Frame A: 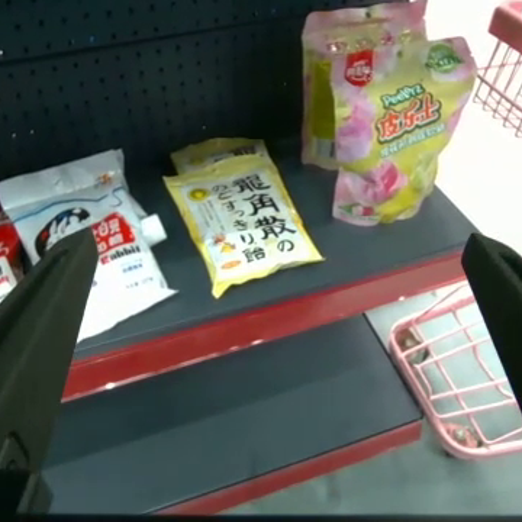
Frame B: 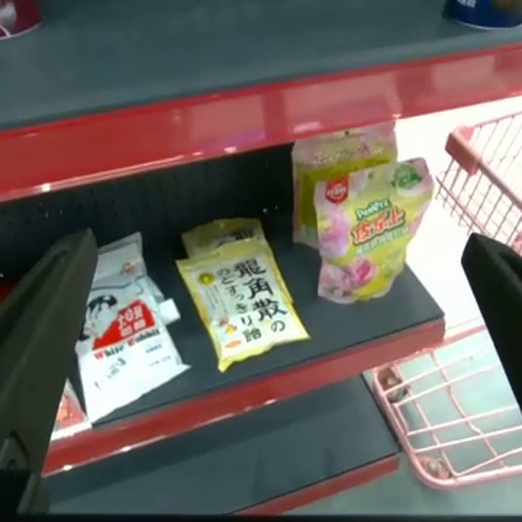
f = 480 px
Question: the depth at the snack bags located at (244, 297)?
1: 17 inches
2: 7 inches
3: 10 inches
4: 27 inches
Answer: 4

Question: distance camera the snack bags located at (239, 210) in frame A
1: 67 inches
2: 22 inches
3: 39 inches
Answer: 2

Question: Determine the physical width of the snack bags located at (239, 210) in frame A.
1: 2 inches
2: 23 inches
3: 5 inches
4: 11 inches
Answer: 3

